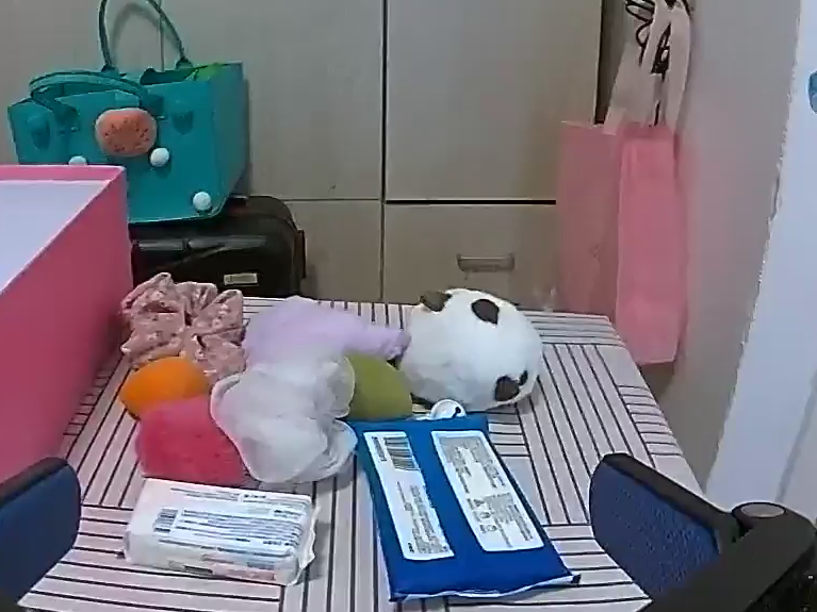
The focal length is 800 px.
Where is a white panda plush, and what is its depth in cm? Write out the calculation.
Location: (471, 353)
Edges: (409, 339), (541, 363)
Apparent size = √((541 - 409)² + (363 - 339)²) = 134 px
True size ≈ 7.7 cm
Distance = focal length · true size / apparent size = 800 · 7.7 / 134 = 46.0 cm
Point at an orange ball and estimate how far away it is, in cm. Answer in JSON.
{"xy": [169, 377], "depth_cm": 42.6}
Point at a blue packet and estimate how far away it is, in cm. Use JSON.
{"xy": [459, 531], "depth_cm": 34.4}
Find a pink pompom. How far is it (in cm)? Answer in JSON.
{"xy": [181, 444], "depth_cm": 37.0}
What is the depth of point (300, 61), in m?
1.20
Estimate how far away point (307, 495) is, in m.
0.39
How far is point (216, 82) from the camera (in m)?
1.05
